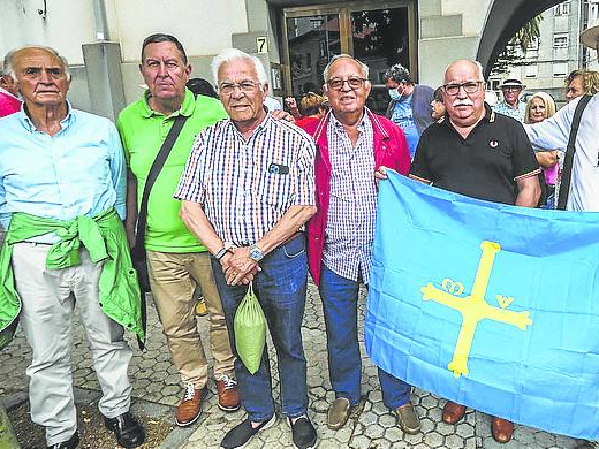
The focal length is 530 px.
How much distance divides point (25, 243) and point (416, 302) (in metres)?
1.96

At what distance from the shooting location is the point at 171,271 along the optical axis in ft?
10.2

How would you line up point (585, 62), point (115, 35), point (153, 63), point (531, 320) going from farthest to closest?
1. point (585, 62)
2. point (115, 35)
3. point (153, 63)
4. point (531, 320)

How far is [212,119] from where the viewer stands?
3046mm

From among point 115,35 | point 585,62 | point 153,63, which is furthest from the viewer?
point 585,62

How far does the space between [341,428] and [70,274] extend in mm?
1689

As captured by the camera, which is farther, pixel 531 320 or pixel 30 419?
pixel 30 419

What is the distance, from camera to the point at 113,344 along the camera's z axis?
298cm

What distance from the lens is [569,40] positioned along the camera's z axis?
42.1 metres

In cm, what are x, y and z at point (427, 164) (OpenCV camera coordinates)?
(68, -32, 280)

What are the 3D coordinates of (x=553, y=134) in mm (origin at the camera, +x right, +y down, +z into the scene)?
(1338, -477, 2734)

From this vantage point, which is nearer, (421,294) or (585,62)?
(421,294)

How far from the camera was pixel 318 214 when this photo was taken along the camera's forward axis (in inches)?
111

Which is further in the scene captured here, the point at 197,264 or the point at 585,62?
the point at 585,62

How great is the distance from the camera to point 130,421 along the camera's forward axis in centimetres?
310

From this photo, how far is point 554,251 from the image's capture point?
2.35 m

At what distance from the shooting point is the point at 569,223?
230 cm

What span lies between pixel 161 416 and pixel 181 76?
2.03 m

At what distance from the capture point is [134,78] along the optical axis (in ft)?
24.7

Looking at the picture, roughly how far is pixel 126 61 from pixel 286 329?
235 inches

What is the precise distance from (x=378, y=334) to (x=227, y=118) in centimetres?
146

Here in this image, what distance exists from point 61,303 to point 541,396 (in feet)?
7.88

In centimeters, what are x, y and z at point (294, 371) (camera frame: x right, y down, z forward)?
(-3, 80, 291)
